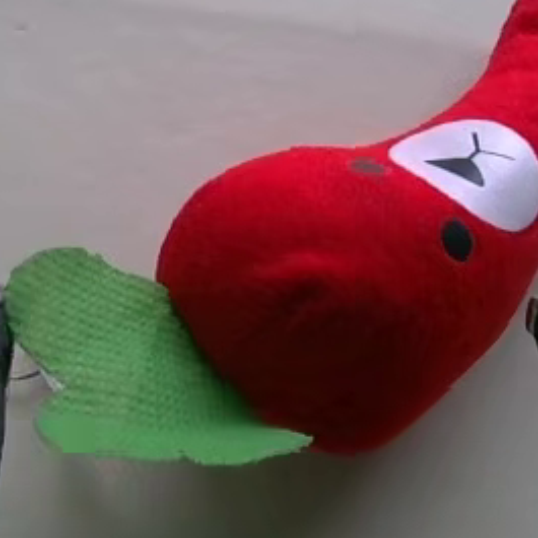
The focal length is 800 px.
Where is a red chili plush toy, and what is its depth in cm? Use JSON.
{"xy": [335, 281], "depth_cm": 10.3}
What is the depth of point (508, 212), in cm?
12.6
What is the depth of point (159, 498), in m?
0.122
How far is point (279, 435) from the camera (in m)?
0.104
